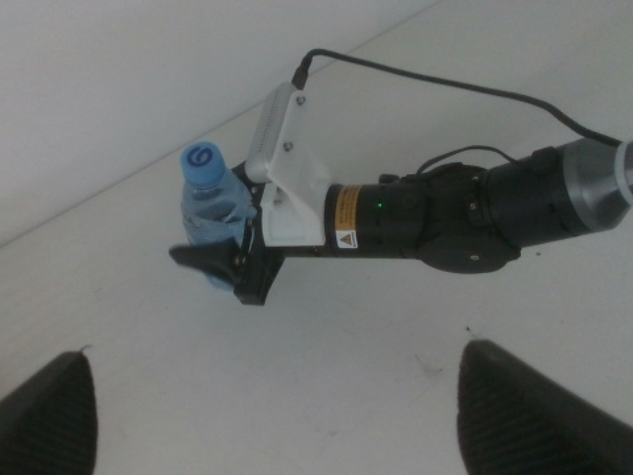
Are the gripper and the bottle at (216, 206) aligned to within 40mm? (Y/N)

N

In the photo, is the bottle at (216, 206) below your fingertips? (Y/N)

N

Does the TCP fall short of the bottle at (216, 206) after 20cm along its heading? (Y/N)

Y

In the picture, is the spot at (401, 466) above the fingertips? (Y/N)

N

